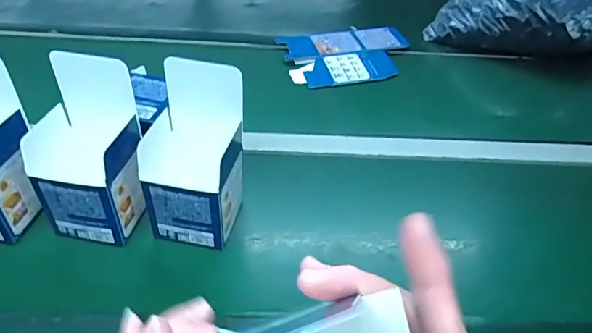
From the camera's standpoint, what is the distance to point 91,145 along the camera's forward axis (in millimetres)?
432

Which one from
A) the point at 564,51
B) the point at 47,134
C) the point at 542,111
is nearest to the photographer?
the point at 47,134

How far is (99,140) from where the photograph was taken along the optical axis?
432 mm

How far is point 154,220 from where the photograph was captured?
0.481m

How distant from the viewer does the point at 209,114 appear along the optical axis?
0.446 meters

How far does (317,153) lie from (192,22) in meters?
0.419

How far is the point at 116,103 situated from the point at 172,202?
0.111m

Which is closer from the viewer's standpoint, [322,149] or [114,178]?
[114,178]

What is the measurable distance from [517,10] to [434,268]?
0.736 metres

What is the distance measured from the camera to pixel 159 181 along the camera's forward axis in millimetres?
436

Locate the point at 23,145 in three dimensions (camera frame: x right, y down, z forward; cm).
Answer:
(-25.7, -2.0, 42.2)

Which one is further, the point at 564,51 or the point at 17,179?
the point at 564,51

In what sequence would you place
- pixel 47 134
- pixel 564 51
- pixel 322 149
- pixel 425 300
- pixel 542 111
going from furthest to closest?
1. pixel 542 111
2. pixel 564 51
3. pixel 322 149
4. pixel 47 134
5. pixel 425 300

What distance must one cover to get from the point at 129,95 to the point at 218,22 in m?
0.476

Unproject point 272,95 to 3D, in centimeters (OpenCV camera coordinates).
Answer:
(-3.8, -11.6, 72.5)

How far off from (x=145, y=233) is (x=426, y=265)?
397 mm

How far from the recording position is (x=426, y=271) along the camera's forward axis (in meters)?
0.162

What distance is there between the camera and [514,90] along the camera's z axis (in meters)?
0.860

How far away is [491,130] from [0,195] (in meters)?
0.829

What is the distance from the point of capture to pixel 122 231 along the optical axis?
0.481 m

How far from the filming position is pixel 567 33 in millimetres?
731

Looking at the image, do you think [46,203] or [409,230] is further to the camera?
[46,203]

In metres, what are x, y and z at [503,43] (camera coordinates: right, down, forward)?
(0.372, -0.221, 0.804)
